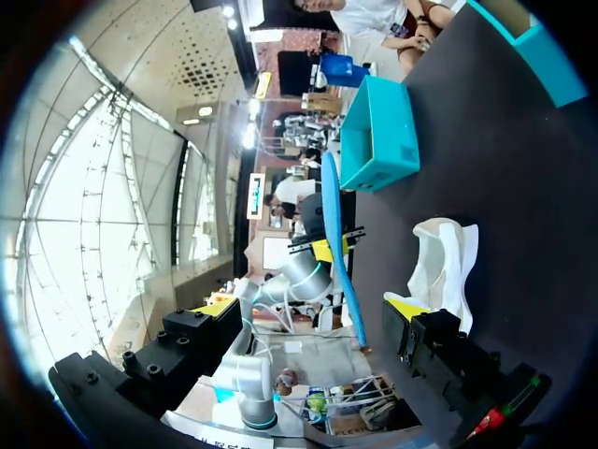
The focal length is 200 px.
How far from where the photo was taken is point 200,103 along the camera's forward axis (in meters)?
4.84

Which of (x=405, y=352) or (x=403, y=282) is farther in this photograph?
(x=403, y=282)

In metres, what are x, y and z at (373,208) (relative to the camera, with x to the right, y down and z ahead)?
(0.256, -0.092, 0.794)

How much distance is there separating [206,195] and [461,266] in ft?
24.96

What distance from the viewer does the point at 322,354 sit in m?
0.88

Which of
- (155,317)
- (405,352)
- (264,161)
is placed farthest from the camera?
(264,161)

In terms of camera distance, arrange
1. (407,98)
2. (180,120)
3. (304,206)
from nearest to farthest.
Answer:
(304,206)
(407,98)
(180,120)

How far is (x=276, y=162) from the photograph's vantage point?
23.435 feet

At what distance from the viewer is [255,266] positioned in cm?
755.0

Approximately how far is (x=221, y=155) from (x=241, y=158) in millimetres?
823

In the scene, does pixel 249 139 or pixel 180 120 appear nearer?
pixel 180 120

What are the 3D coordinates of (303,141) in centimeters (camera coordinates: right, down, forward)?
(-22.9, -227.7, 471.6)

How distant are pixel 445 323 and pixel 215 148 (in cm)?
758.2

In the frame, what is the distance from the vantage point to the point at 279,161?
23.456ft

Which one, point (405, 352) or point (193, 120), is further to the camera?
point (193, 120)

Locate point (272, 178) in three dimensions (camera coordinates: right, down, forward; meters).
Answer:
(-1.519, -1.986, 7.249)

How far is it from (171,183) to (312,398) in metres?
6.48

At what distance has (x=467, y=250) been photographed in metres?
0.26

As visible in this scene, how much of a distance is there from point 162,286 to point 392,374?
19.841 ft

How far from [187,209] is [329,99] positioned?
5606 mm

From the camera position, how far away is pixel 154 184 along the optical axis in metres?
4.17

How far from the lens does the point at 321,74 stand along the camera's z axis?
2.32m

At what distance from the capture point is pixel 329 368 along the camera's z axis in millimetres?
830
